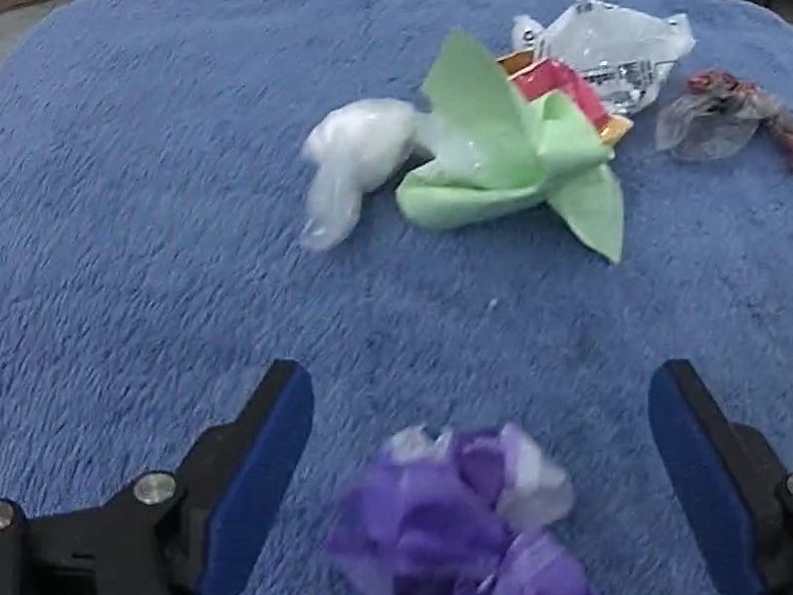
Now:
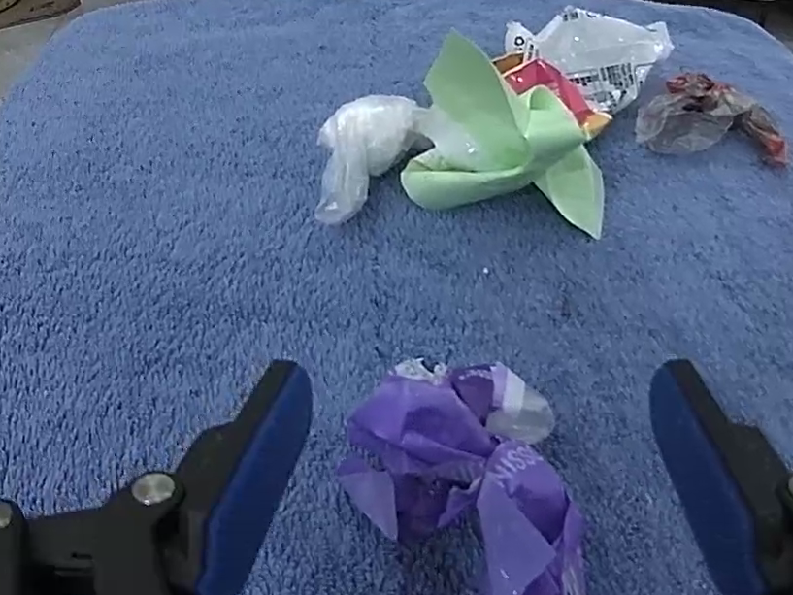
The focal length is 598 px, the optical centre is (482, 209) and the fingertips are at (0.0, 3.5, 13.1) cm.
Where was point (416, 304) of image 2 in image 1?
[414, 344]
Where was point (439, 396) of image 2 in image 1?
[442, 487]
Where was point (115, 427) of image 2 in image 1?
[86, 486]
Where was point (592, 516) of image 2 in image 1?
[611, 587]
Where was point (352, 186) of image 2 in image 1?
[343, 206]
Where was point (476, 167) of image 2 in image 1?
[482, 184]
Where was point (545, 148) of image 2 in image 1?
[561, 168]
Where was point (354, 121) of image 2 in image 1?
[344, 132]
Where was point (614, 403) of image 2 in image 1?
[636, 457]
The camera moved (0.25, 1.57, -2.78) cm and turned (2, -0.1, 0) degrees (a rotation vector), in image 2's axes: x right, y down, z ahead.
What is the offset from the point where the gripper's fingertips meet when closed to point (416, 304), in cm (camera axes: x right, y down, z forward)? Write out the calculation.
Match in image 1: (414, 344)
Lens distortion: small
Without the rotation = (414, 344) rotated by (-2, 0.1, 0) degrees = (414, 366)
Disparity in y = 366 - 304 = 62 px
Pixels from centre = 366 - 209 = 157 px
Depth = (focal length * move down - pixels from centre * move ahead) / disparity = (598 * 1.57 - 157 * (-2.78)) / 62 = (938.86 - (-436.46)) / 62 = 1375.32 / 62 = 22.2 cm
Right of the camera = (x - centre x) * depth / focal length = (416 - 482) * 22.2 / 598 = -2.5 cm
Down from the camera = (y - centre y) * depth / focal length = (304 - 209) * 22.2 / 598 = 3.5 cm
From the fingertips = (right, down, depth) - fingertips = (-2.5, 3.5, 22.2) - (0.0, 3.5, 13.1) = (-2.5, 0.0, 9.1) cm
Would closing now pinch that exact spot? no
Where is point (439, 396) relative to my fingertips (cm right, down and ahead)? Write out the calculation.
Match in image 1: (442, 487)
Lens distortion: too large to triangulate
Estimated depth: about 13.6 cm
Right of the camera = (x - centre x) * depth / focal length = (439 - 482) * 13.6 / 598 = -1.0 cm
Down from the camera = (y - centre y) * depth / focal length = (396 - 209) * 13.6 / 598 = 4.3 cm
From the fingertips = (right, down, depth) - fingertips = (-1.0, 4.3, 13.6) - (0.0, 3.5, 13.1) = (-1.0, 0.8, 0.5) cm
Would closing now pinch that exact spot? maybe
